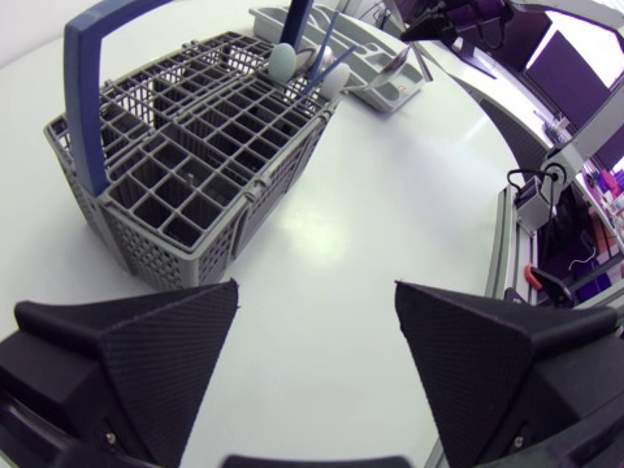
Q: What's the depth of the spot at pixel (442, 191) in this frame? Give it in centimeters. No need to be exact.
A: I'd estimate 43 centimeters.
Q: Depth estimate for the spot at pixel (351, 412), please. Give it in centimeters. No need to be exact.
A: Depth: 23 centimeters.
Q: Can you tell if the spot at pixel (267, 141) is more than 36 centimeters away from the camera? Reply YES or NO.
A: NO
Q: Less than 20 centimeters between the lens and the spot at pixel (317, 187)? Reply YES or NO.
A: NO
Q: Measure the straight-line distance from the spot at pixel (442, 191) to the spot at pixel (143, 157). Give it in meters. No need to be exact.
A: Straight line: 0.42 meters.
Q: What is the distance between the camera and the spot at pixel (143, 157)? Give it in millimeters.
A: Around 142 millimeters.
